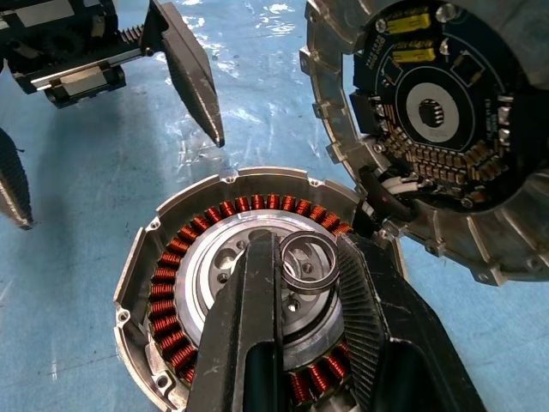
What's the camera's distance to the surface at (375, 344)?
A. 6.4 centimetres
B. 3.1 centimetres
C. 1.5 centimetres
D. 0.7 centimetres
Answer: A
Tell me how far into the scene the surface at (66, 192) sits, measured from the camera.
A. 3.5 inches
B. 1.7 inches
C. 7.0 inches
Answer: C
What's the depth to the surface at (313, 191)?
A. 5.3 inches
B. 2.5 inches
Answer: A
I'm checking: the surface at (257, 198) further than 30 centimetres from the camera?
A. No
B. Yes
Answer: A
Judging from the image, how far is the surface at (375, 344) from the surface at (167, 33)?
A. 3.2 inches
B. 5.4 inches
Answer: B
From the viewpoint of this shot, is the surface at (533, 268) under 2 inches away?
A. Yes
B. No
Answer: B
